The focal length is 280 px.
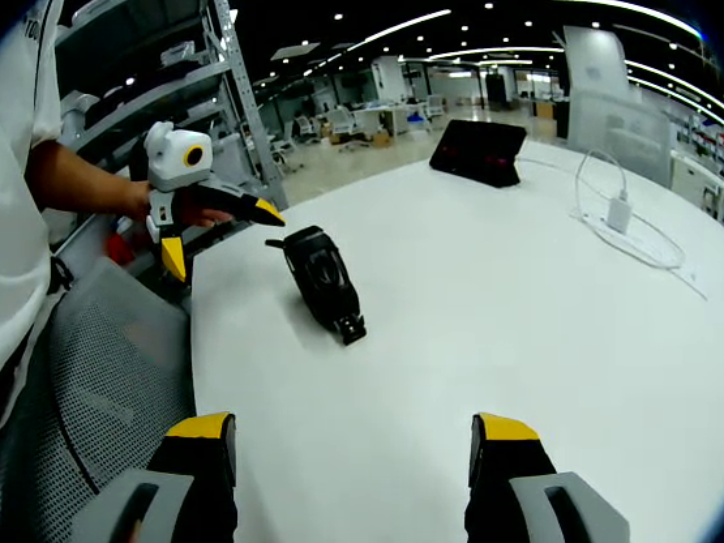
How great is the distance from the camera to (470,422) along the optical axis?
162 millimetres

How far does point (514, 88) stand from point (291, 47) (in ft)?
14.801

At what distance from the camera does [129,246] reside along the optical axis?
2.730 feet

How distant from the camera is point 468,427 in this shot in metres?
0.159

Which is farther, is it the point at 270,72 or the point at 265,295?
the point at 270,72

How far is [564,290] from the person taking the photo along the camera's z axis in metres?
0.236

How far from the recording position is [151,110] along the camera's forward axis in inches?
27.25

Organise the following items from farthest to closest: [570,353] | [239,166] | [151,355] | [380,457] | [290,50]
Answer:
[290,50] → [239,166] → [151,355] → [570,353] → [380,457]

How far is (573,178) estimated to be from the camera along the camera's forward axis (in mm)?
471

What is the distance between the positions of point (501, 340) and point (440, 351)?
5.6 centimetres

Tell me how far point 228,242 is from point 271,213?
0.752 ft

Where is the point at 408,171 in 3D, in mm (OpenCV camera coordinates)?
(110, -232, 606)

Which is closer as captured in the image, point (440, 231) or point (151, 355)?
point (151, 355)

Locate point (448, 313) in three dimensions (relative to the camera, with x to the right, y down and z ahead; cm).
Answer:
(8.1, 3.9, 24.8)

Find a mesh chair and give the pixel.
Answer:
[103,379]

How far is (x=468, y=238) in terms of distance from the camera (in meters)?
0.342

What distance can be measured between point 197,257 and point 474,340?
0.490m

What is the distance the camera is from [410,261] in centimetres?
32.4

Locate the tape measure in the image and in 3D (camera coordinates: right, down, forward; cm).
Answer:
[322,278], at (-3.4, 0.6, 24.1)
